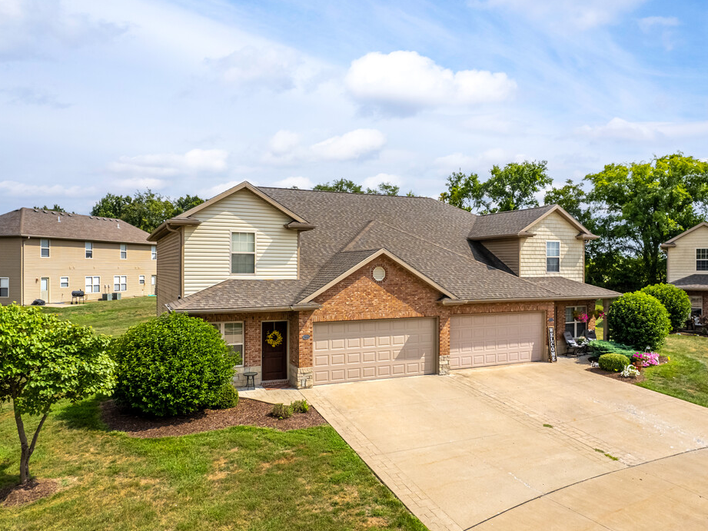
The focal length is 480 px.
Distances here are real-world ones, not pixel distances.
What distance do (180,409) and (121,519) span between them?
4.61 metres

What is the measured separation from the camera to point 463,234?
23.5 m

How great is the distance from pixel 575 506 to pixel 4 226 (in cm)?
4301

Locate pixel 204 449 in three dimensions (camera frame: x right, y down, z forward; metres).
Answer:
(-3.19, 3.94, 10.27)

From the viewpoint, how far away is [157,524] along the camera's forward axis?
751 cm

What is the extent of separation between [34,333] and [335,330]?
888cm

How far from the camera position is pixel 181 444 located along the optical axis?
34.6 ft

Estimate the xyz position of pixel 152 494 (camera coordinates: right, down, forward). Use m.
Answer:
(-3.50, 3.99, 8.41)

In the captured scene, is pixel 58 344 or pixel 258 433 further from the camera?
pixel 258 433

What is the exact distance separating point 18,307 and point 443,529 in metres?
8.17

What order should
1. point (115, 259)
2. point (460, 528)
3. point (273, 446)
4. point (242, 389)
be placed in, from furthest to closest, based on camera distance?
1. point (115, 259)
2. point (242, 389)
3. point (273, 446)
4. point (460, 528)

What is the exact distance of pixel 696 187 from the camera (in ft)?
118

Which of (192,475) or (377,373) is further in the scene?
(377,373)

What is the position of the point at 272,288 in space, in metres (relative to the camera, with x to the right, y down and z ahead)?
(-2.72, 0.78, 16.08)

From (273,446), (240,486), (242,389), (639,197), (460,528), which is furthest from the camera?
(639,197)

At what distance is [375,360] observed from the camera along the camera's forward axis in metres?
16.2

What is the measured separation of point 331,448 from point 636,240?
118 ft

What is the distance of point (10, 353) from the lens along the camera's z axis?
312 inches

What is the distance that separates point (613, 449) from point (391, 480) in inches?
207

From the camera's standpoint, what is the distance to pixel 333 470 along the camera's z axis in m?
9.27

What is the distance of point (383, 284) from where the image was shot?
1600 cm

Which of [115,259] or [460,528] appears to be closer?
[460,528]

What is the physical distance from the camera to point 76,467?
31.2 feet
